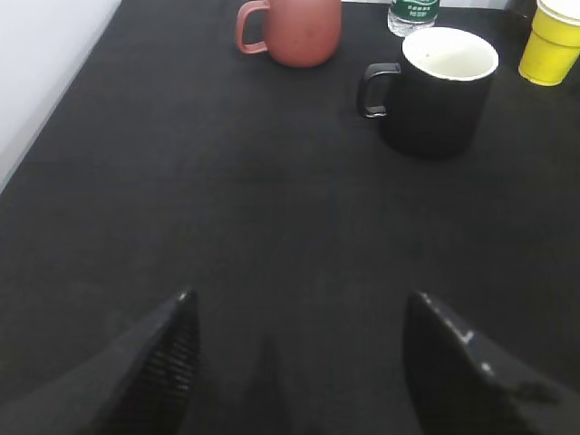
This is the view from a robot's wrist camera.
Prompt: Report the point-to-point distance between point (190, 111) and point (328, 95).
(a) 0.14 m
(b) 0.07 m
(c) 0.10 m
(d) 0.04 m
Response: a

Prompt: hey which is further back, point (473, 88) or point (57, 79)
(a) point (57, 79)
(b) point (473, 88)
Response: a

Prompt: Going by depth from the camera, is point (436, 152) the nearer one relative to point (328, 95)?
(a) No
(b) Yes
Response: b

Prompt: Is point (351, 131) less than 0.22 m away from where the picture was taken?
(a) No
(b) Yes
Response: a

Prompt: What's the spatial distance between point (473, 88) and point (568, 104)?
(a) 0.37 m
(b) 0.08 m
(c) 0.17 m
(d) 0.04 m
Response: c

Prompt: Is point (190, 111) in excess of 1 m from the lens?
(a) Yes
(b) No
Response: b

Prompt: At what distance from the camera does point (568, 104) appear?
(a) 0.21 m
(b) 0.47 m
Response: b

